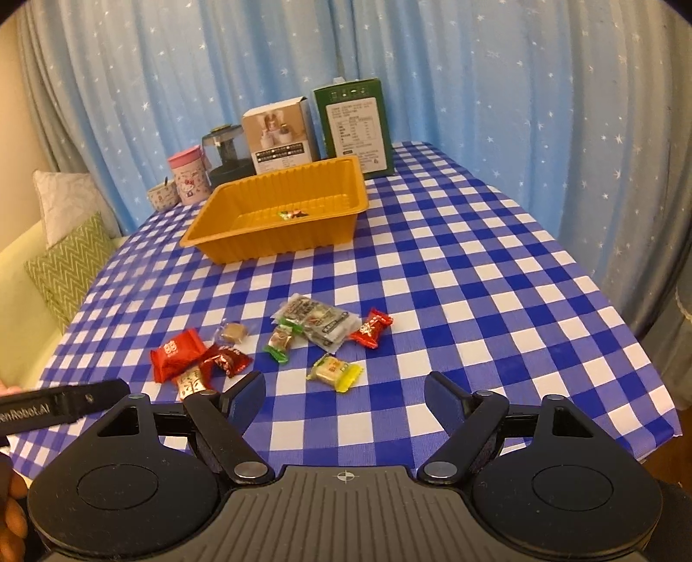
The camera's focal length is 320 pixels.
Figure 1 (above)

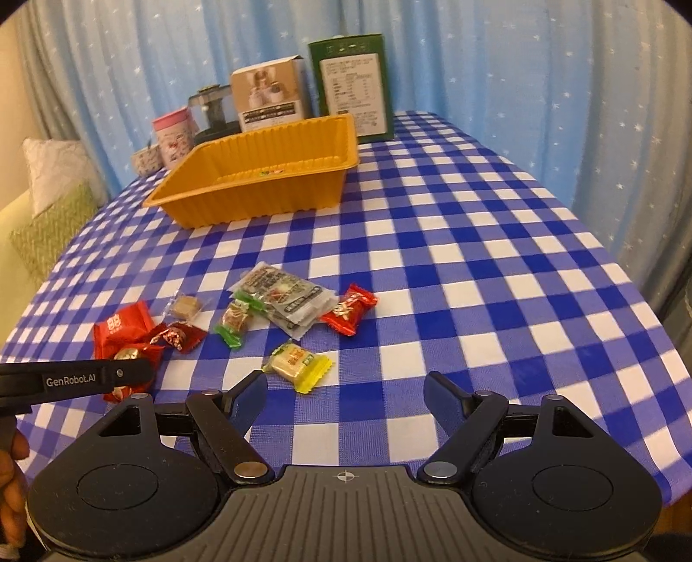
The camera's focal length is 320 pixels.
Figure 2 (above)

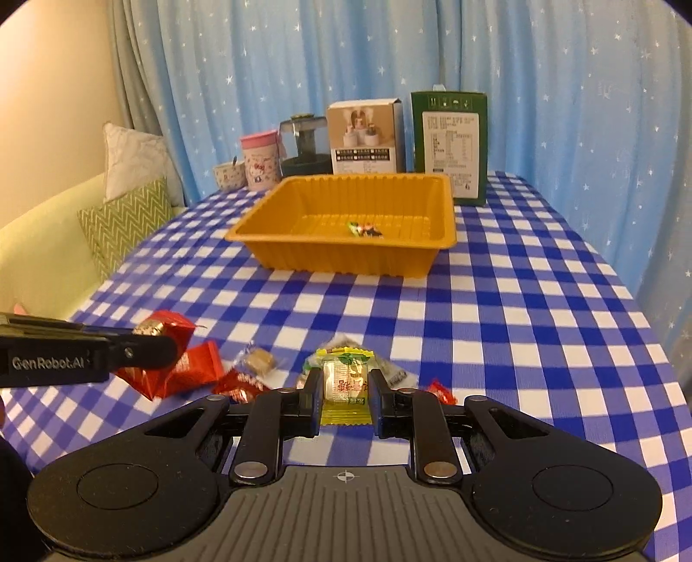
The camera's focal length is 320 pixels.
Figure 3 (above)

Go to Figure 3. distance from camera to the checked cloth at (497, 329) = 11 inches
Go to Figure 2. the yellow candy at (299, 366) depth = 8 inches
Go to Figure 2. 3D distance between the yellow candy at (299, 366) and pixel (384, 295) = 4 inches
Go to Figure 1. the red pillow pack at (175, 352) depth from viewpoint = 12 inches
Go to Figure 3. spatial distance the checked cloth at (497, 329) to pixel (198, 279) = 15 inches
